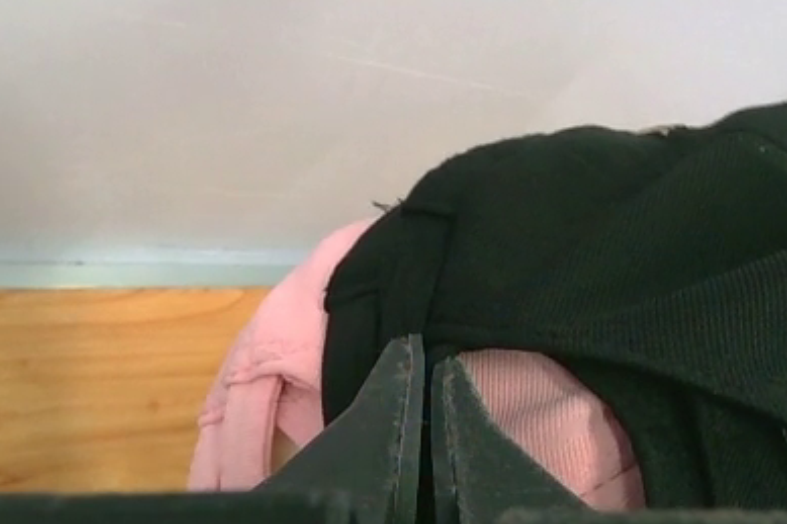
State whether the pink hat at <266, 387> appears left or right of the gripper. To center on the pink hat at <266, 387>, the arm must translate left.
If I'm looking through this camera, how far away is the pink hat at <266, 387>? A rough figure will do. The camera is separated from the pink hat at <266, 387> by 18 cm.
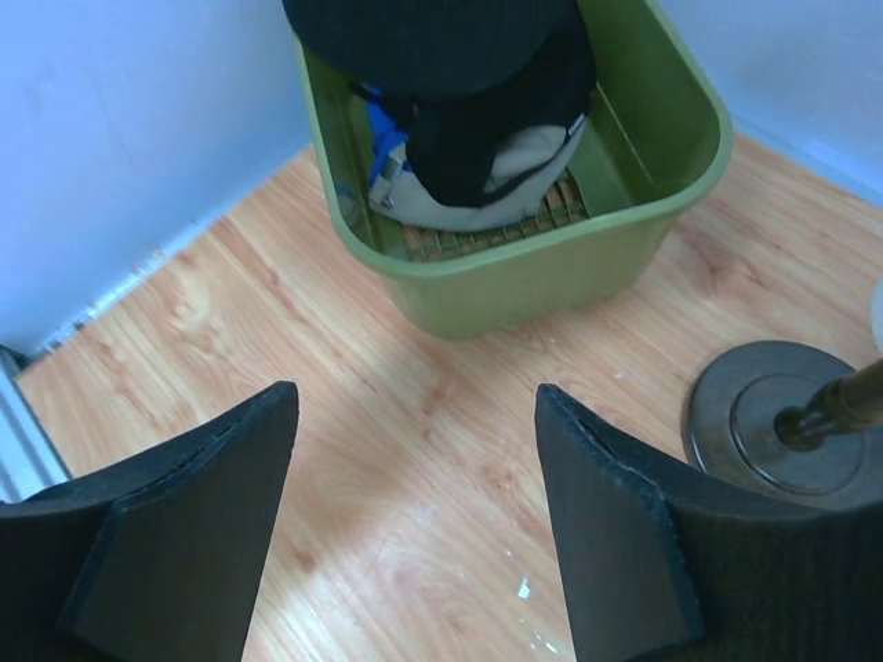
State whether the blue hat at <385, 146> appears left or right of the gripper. To center on the blue hat at <385, 146>, the arm must translate left.
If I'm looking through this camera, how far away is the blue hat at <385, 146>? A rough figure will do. The camera is separated from the blue hat at <385, 146> by 49 cm.
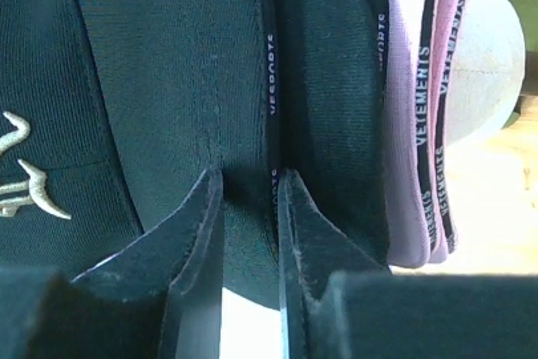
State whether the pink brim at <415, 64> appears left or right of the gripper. To center on the pink brim at <415, 64>, the arm must translate right.
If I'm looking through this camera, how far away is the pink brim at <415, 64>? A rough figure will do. The camera is separated from the pink brim at <415, 64> by 13 cm.
